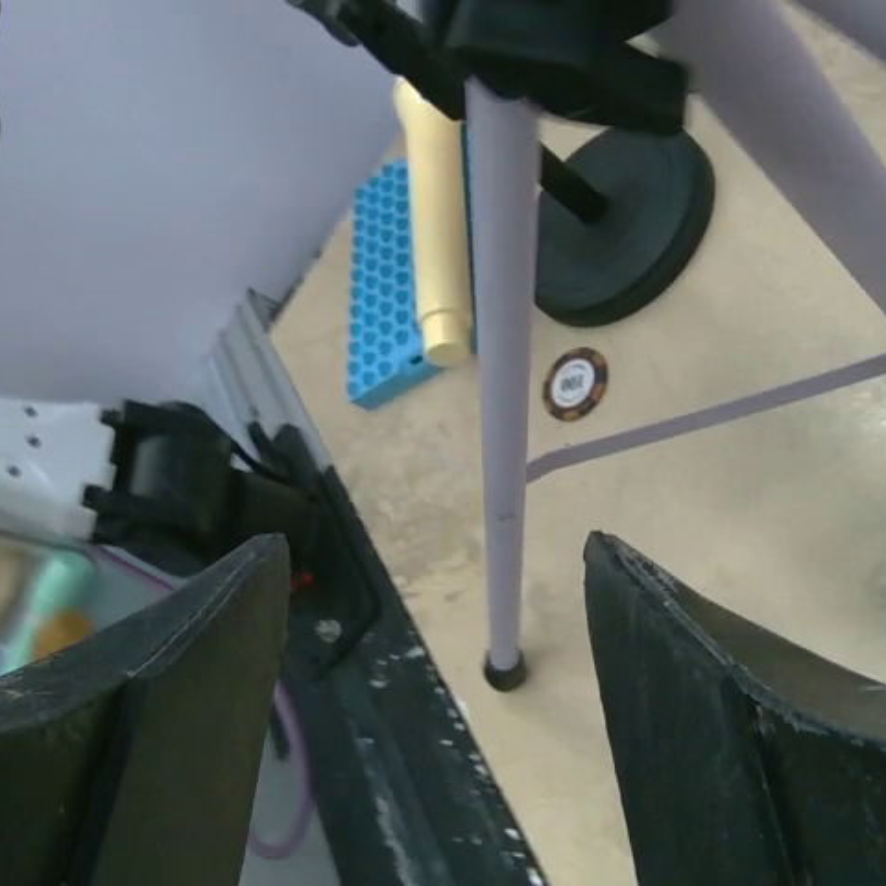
tool tip to the cream microphone at pixel (434, 222) along axis (cm):
33.4
